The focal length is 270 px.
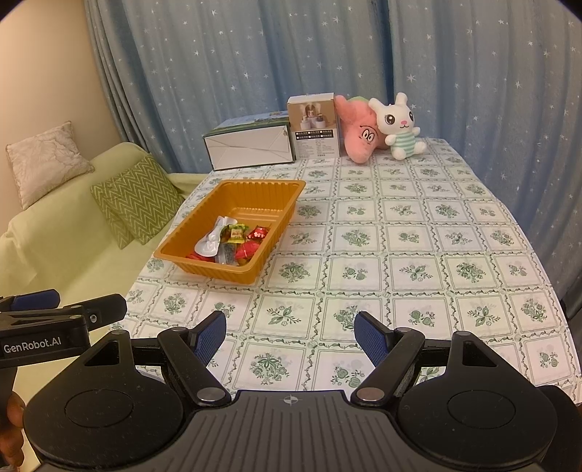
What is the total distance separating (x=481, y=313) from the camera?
12.56 inches

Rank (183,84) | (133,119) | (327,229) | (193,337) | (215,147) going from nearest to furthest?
(193,337), (327,229), (215,147), (183,84), (133,119)

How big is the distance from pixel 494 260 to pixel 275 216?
0.45 m

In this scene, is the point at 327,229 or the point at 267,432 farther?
the point at 327,229

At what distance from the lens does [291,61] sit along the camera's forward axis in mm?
874

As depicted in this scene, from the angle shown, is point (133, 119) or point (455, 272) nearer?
point (455, 272)

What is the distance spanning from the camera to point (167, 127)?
1.30m

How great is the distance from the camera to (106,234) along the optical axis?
1.22m

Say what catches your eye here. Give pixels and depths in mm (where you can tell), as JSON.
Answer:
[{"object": "white carton", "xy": [249, 145], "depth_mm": 766}, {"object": "silver-white pouch", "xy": [209, 242], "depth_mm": 493}, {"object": "white rabbit plush", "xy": [398, 125], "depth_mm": 636}, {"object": "small product box", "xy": [315, 127], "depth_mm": 715}, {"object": "pink plush", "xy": [358, 136], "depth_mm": 699}, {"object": "orange plastic tray", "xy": [289, 209]}]

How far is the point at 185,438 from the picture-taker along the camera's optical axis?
0.04 metres

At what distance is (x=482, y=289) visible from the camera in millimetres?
347

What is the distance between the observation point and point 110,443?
35 mm

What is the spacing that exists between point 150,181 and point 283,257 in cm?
112.0

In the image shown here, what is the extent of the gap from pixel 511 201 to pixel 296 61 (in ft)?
3.29

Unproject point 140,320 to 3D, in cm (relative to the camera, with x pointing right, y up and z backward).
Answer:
(-26.9, -12.3, -42.5)

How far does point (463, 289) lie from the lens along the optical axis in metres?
0.36

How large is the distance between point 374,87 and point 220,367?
90.1 cm

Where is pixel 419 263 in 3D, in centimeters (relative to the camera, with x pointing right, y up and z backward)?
(21.4, -2.0, -41.5)
